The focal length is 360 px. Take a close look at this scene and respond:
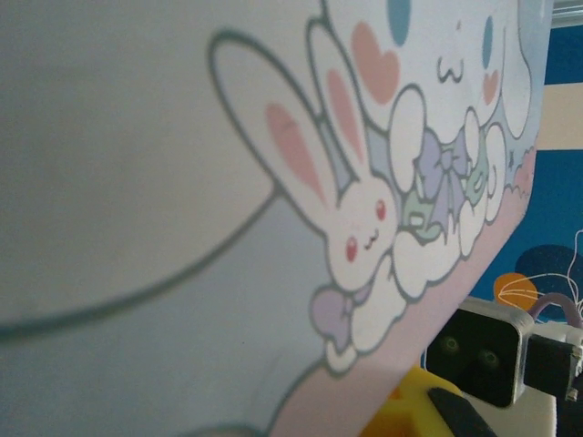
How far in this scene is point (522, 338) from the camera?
15.5 cm

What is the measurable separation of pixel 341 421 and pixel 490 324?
137 mm

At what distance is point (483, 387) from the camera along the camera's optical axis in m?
0.16

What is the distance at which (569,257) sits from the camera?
53.1 cm

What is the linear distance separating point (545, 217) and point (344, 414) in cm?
62.5

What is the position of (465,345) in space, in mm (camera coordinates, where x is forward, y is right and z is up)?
(169, 83, -61)

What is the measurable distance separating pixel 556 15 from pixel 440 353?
0.67m

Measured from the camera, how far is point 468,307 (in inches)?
6.74

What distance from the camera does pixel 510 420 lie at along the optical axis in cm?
16.1

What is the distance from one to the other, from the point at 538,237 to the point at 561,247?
3.3 cm

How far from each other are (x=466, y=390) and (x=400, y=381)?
13.3 centimetres

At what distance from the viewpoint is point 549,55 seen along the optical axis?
0.59 metres

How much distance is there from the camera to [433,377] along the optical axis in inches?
2.65

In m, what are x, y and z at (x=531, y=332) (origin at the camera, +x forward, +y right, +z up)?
(0.160, 0.108, -0.053)

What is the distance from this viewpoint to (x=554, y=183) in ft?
1.82

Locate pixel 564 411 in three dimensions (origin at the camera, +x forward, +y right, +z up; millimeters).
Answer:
(200, 153, -110)

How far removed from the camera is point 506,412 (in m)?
0.16
